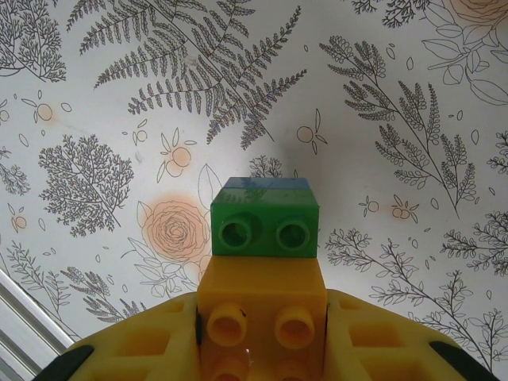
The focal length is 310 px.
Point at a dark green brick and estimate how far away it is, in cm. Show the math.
Location: (264, 230)
Endpoints: (211, 221), (317, 223)
Size in the image = √((317 − 211)² + (223 − 221)²) = 106 px
Real size ≈ 3.1 cm
Distance = focal length × real size ÷ size in the image = 310 × 3.1 ÷ 106 = 9.1 cm
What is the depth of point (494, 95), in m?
0.143
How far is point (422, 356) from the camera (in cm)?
5.8
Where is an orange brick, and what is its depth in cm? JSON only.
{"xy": [262, 298], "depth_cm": 7.6}
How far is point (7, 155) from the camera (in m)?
0.181
